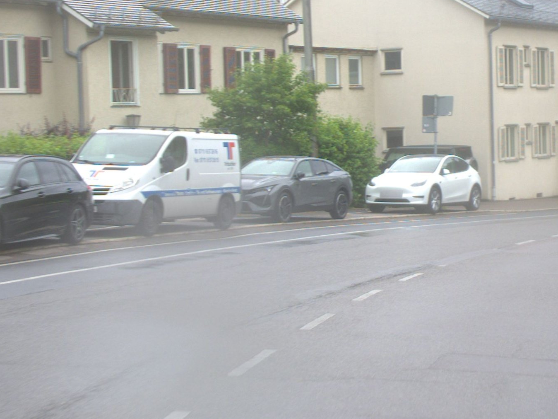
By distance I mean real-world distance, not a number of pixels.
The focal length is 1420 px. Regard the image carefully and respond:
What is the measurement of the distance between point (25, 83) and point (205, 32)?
7642 mm

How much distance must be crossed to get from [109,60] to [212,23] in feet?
21.3

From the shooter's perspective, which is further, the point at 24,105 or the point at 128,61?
the point at 128,61

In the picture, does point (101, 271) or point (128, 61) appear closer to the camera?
point (101, 271)

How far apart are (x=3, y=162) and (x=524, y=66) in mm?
32810

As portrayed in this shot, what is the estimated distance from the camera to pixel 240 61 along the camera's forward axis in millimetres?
44294

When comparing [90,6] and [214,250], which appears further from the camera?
[90,6]

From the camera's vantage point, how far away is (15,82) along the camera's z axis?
119 ft

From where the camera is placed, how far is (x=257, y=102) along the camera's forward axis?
36540 millimetres

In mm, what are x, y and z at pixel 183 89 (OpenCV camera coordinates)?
(-2826, -3516, 41904)

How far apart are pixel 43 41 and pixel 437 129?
500 inches

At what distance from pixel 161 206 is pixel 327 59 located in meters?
24.1

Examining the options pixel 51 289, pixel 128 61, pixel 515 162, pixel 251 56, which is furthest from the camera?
pixel 515 162

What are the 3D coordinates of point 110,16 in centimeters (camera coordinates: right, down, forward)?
(-443, -504, 3738)

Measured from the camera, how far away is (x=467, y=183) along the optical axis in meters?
39.6

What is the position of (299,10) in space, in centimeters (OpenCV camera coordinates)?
(80, -750, 5386)

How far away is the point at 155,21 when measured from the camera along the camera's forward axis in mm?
38733

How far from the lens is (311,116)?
1517 inches

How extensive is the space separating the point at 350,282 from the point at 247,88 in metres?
19.4

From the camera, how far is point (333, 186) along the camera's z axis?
108ft

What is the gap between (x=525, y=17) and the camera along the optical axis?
50625 millimetres

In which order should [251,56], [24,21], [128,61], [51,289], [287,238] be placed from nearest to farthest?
1. [51,289]
2. [287,238]
3. [24,21]
4. [128,61]
5. [251,56]

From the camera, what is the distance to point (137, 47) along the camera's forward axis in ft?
131
